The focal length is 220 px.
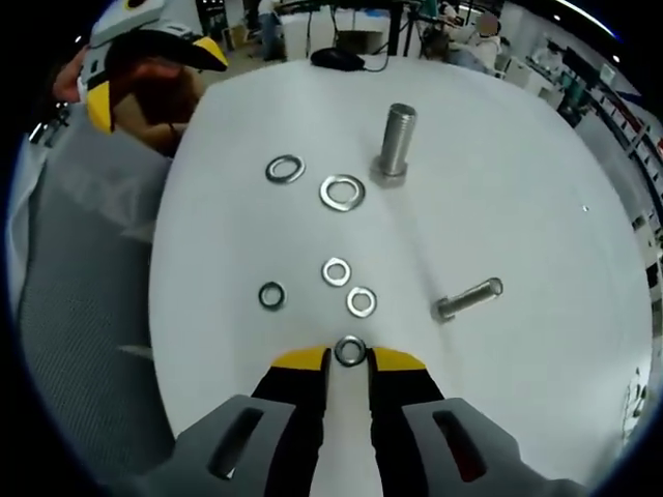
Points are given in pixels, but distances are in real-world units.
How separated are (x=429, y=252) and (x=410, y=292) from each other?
0.034 m

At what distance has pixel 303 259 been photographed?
0.147 meters

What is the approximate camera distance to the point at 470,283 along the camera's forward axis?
13.9 centimetres

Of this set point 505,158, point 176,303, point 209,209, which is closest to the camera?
point 176,303

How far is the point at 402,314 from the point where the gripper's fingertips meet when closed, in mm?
43

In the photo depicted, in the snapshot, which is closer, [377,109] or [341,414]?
[341,414]

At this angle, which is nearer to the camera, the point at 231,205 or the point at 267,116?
the point at 231,205

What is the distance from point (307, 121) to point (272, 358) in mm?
232

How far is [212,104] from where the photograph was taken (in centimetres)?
26.0

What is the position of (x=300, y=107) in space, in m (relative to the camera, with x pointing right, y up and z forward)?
(-0.048, 0.183, 0.230)

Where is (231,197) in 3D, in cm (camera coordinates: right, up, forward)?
(-9.4, 4.8, 17.1)

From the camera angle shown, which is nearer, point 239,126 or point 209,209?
point 209,209

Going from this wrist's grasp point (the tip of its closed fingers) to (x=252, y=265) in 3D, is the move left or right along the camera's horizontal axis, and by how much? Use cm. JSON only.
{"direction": "left", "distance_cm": 6.5}

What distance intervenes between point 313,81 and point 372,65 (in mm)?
145

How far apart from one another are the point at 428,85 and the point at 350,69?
0.138 metres

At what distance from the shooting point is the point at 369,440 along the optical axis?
98 mm

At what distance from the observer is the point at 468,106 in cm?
25.3

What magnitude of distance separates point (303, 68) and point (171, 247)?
380 millimetres

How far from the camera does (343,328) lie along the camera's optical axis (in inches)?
5.07

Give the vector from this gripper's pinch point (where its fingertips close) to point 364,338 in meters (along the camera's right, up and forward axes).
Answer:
(0.011, 0.010, 0.001)

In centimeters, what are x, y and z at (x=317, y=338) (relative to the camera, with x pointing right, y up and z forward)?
(-1.3, -5.2, 12.6)

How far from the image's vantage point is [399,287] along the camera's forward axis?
139 millimetres

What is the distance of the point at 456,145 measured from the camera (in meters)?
0.201

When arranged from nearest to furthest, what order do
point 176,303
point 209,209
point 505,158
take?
point 176,303 → point 209,209 → point 505,158

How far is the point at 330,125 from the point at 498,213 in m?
0.192

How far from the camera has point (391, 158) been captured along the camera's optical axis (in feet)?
0.492

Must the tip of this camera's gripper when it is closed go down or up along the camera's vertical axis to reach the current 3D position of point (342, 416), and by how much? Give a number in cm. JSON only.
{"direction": "down", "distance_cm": 3.8}
